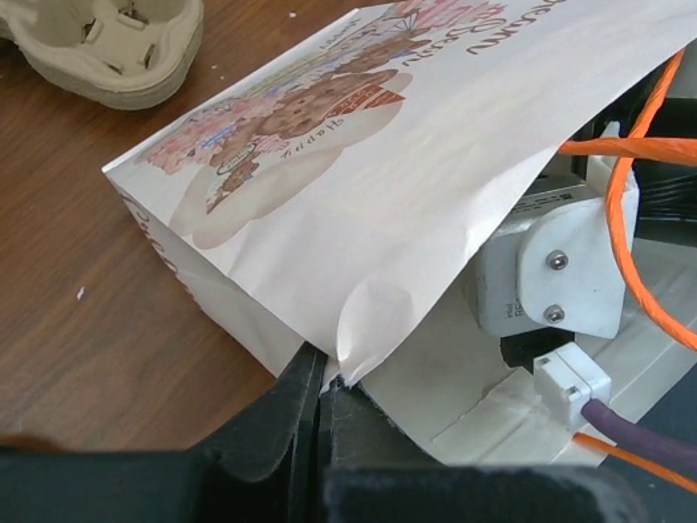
Question: Along the viewing direction, how far away is the spot at [400, 458]?
Answer: 7 centimeters.

Question: please estimate depth for the spot at [603, 307]
Answer: 15 centimeters.

Question: Tell me how far it is between the spot at [194, 81] and the spot at [603, 307].
Answer: 35 centimeters.

